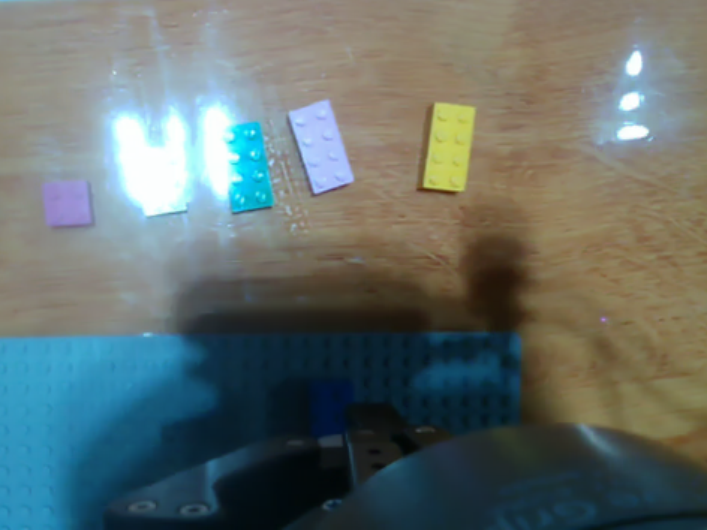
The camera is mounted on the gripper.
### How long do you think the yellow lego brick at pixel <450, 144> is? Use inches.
1.3 inches

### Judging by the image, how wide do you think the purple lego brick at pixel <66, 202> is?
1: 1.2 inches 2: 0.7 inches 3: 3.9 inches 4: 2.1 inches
2

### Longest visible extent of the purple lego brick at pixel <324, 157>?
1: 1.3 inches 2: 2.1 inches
1

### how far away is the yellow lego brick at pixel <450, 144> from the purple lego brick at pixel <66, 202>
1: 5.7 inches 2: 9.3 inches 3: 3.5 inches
1

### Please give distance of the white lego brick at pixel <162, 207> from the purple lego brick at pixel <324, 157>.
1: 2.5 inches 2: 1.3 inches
1

